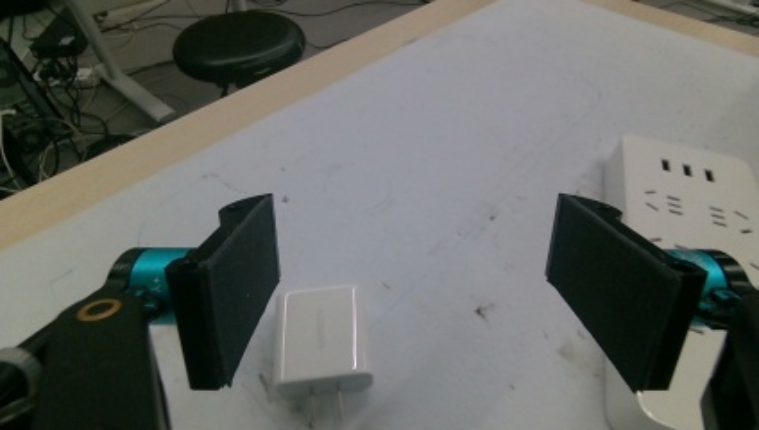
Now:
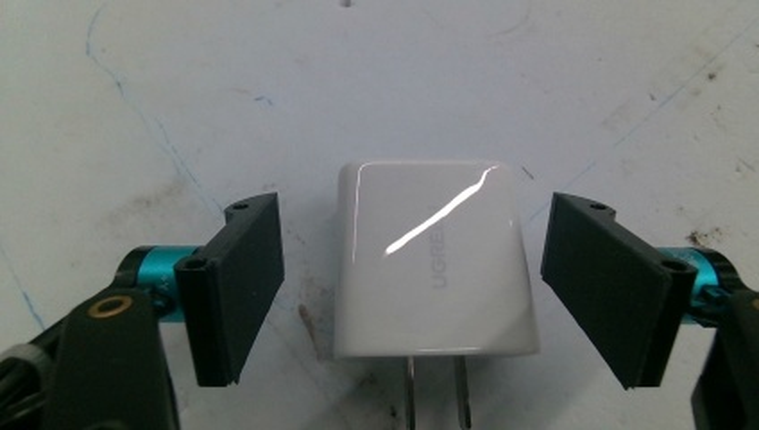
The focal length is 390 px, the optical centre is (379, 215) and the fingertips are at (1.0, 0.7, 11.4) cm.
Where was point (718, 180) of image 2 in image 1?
[494, 276]
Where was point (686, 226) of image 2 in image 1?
[474, 305]
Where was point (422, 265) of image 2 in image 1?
[314, 337]
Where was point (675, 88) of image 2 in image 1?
[472, 227]
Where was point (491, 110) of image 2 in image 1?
[366, 252]
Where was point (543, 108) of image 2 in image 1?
[395, 248]
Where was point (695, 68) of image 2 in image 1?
[483, 214]
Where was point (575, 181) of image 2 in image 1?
[413, 287]
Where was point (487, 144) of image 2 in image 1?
[363, 272]
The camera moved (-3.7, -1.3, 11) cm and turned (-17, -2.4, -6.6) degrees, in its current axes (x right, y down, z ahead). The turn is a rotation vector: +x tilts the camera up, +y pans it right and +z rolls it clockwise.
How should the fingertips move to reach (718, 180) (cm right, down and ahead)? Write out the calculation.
Same point in image 1: (494, 276)
Lens distortion: small
With the camera's turn undone = (494, 276) rotated by (17, 2.4, 6.6) degrees = (510, 174)
Disparity in x = 510 - 718 = -208 px
Pixels from centre = 510 - 379 = 131 px
Depth = (focal length · move right - pixels from centre · move ahead) / disparity = (390 · (-3.7) - 131 · 11) / (-208) = (-1443 - 1441) / (-208) = -2884 / (-208) = 13.9 cm
Right of the camera = (x - centre x) · depth / focal length = (718 - 379) · 13.9 / 390 = 12.1 cm
Down from the camera = (y - centre y) · depth / focal length = (180 - 215) · 13.9 / 390 = -1.2 cm
Offset = (right, down, depth) - fingertips = (12.1, -1.2, 13.9) - (1.0, 0.7, 11.4) = (11.1, -1.9, 2.5) cm
Between the fingers? no
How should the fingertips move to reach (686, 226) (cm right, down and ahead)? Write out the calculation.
Same point in image 1: (474, 305)
Lens distortion: small
With the camera's turn undone = (474, 305) rotated by (17, 2.4, 6.6) degrees = (484, 199)
Disparity in x = 484 - 686 = -202 px
Pixels from centre = 484 - 379 = 105 px
Depth = (focal length · move right - pixels from centre · move ahead) / disparity = (390 · (-3.7) - 105 · 11) / (-202) = (-1443 - 1155) / (-202) = -2598 / (-202) = 12.9 cm
Right of the camera = (x - centre x) · depth / focal length = (686 - 379) · 12.9 / 390 = 10.2 cm
Down from the camera = (y - centre y) · depth / focal length = (226 - 215) · 12.9 / 390 = 0.4 cm
Offset = (right, down, depth) - fingertips = (10.2, 0.4, 12.9) - (1.0, 0.7, 11.4) = (9.2, -0.3, 1.5) cm
Between the fingers? no
